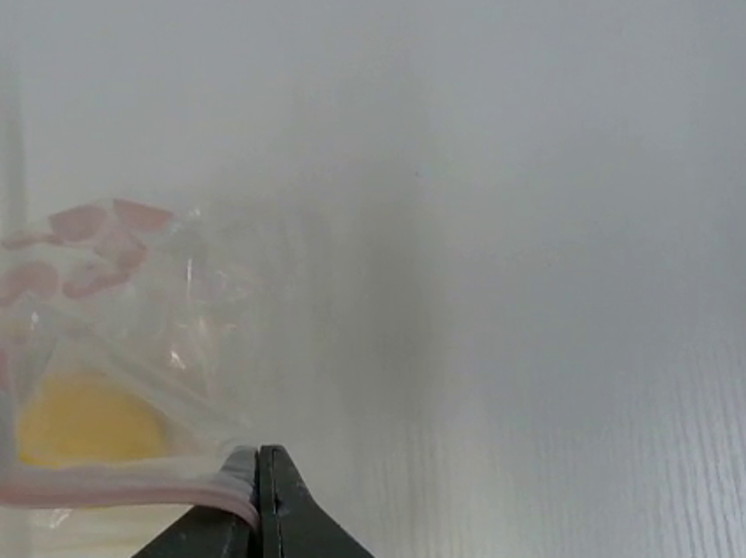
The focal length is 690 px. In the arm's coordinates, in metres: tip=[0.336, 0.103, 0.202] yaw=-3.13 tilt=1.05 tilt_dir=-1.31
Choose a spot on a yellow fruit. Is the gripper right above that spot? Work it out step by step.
Yellow fruit: pixel (79, 420)
Going straight down, the gripper lands at: (419, 456)
Gap right in the picture ≈ -0.170 m
Gap up in the picture ≈ 0.017 m
Picture right, in the arm's axes = (cos(yaw), sin(yaw)) = (cos(-3.13), sin(-3.13)) = (-1.000, -0.012)
Picture up, in the arm's axes = (-sin(yaw), cos(yaw)) = (0.012, -1.000)
Move = gap right · picture right + gap up · picture up = -0.170 · (-1.000, -0.012) + 0.017 · (0.012, -1.000) = (0.170, -0.015) m
Goal = tip + move = (0.336, 0.103) + (0.170, -0.015) = (0.506, 0.088) m
Distance to move = √(0.170² + (-0.015)²) = 0.171 m
Lined up (within 0.02 m)? 0.171 ≥ 0.02, so no
